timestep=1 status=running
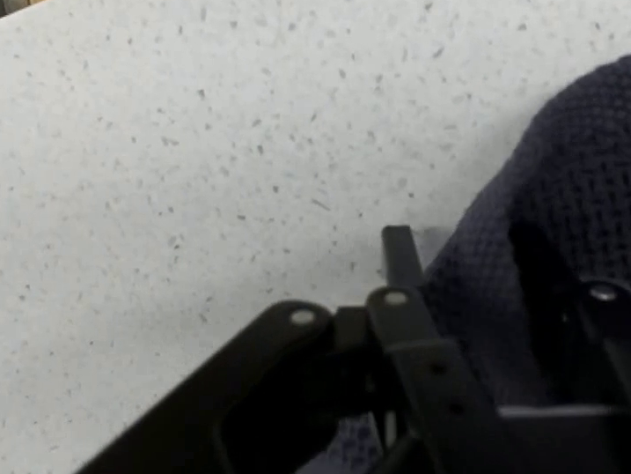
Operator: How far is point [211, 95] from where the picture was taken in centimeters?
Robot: 21.1cm
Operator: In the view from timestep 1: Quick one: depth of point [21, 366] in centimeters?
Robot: 29.5cm
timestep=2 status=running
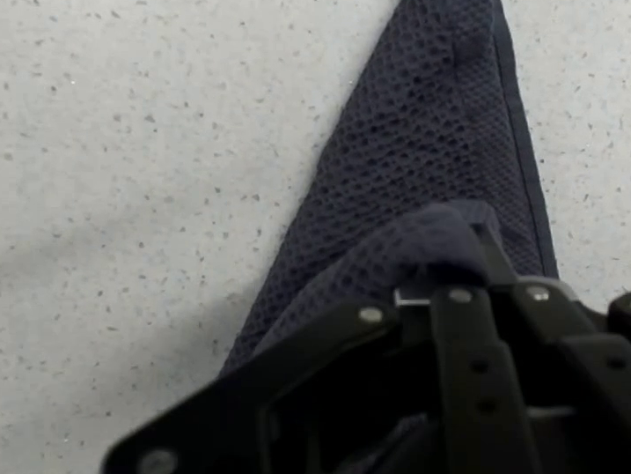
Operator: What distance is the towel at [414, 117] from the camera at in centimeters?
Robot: 25.3cm
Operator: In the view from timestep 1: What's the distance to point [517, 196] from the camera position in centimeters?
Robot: 16.0cm
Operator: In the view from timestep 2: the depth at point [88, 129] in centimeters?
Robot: 25.3cm
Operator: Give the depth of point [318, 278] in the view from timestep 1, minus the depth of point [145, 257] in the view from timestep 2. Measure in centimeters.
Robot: -5.9cm
